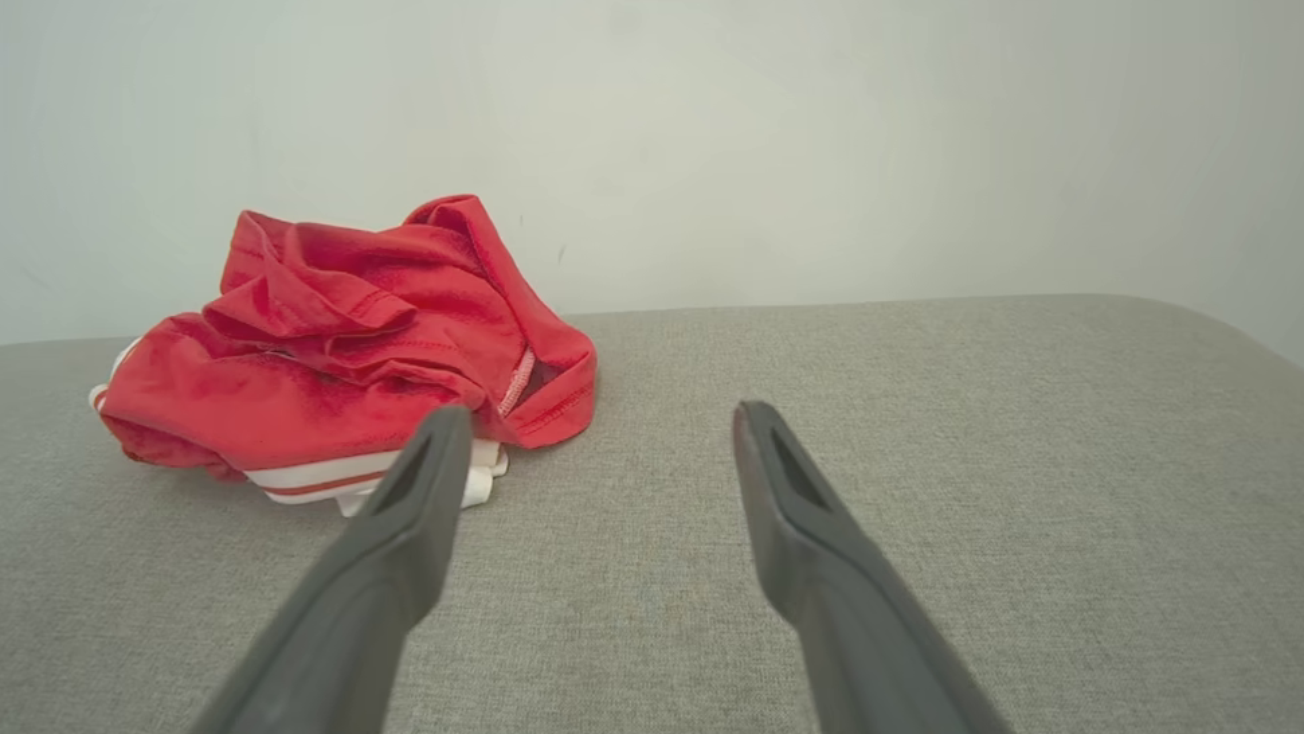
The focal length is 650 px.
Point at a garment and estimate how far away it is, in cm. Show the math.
Location: (371, 325)
Opposite edges: (113, 370), (588, 341)
Size in the image = √((588 − 113)² + (370 − 341)²) = 476 px
Physical size ≈ 20.9 cm
Distance from the camera = focal length × physical size ÷ size in the image = 650 × 20.9 ÷ 476 = 28.5 cm
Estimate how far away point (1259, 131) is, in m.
0.504
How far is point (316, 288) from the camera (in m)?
0.269
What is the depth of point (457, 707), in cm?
19.9
